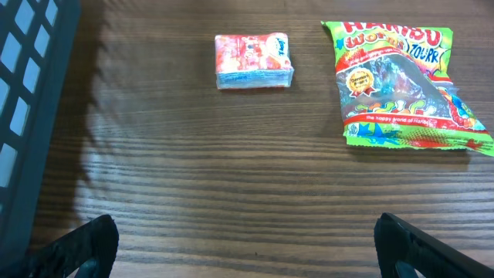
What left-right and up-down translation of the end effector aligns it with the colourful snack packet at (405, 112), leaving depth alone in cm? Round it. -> Right: 13 cm; up: 0 cm
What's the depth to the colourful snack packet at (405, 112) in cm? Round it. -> About 21 cm
